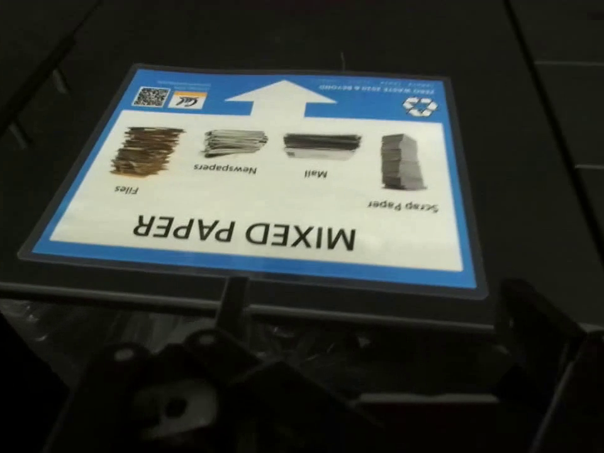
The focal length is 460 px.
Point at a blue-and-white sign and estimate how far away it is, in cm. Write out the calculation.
Position in the image: (269, 173)
Endpoints: (80, 165), (461, 185)
Apparent span = √((461 − 80)² + (185 − 165)²) = 382 px
True span ≈ 29.0 cm
Distance from the camera = focal length × true span ÷ apparent span = 460 × 29.0 ÷ 382 = 34.9 cm
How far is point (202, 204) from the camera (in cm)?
33.1
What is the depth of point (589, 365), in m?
0.099
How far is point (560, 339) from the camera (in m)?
0.125
